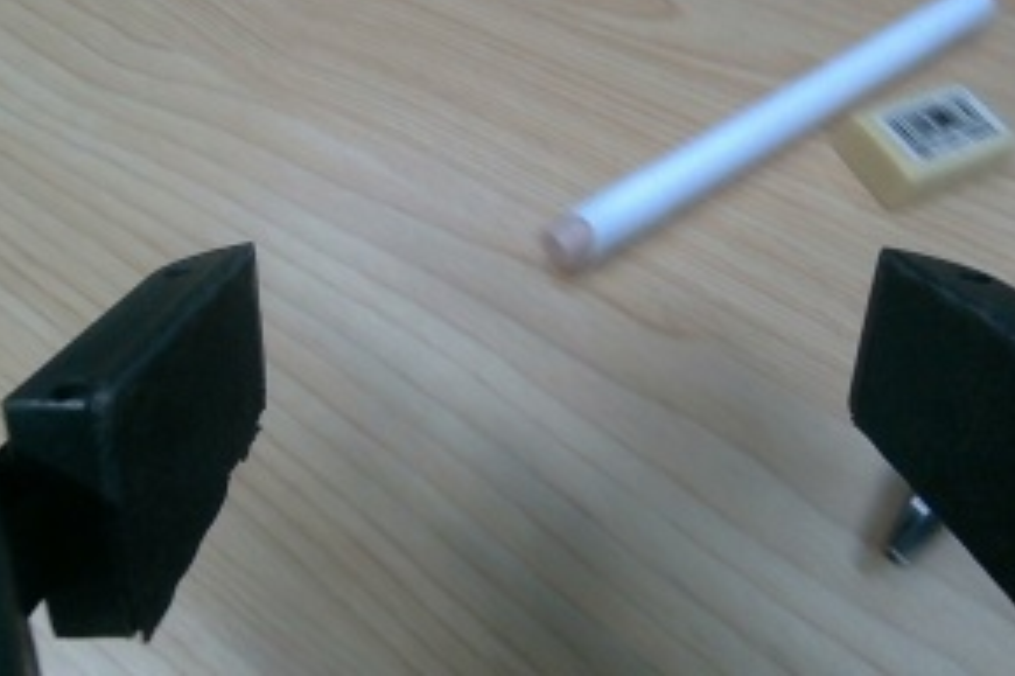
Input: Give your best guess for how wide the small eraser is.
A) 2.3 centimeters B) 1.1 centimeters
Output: A)
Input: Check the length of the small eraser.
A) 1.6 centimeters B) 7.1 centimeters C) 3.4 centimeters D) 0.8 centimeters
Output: C)
